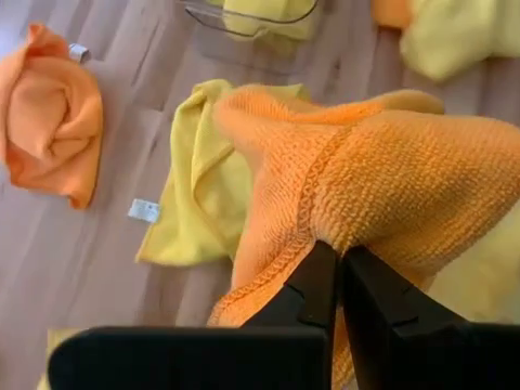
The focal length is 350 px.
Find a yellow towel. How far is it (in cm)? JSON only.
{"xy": [460, 31], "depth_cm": 37.8}
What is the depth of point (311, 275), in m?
0.079
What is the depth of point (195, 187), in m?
0.353
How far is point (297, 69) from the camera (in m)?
0.422
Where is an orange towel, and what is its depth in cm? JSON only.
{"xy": [37, 108], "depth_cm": 35.5}
